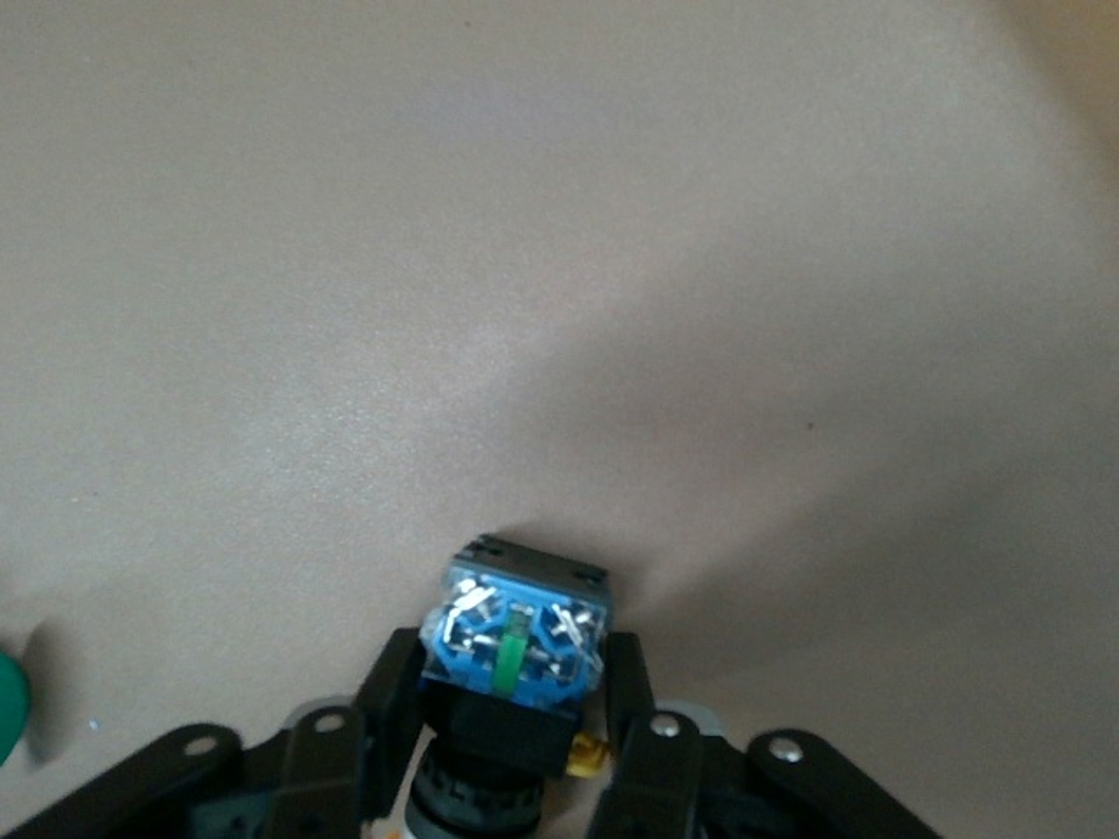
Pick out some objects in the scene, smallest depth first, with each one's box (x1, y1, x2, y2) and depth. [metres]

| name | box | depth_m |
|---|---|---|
| green object | [491, 612, 530, 697] | 0.136 |
| yellow plastic piece | [566, 732, 610, 778] | 0.146 |

